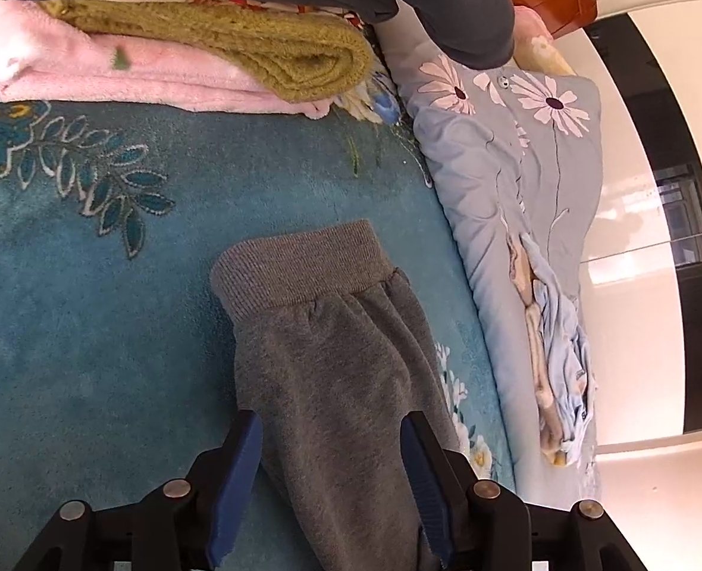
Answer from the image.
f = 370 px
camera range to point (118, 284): 15.9 centimeters
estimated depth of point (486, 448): 43.5 centimeters
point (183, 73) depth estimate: 17.9 centimeters
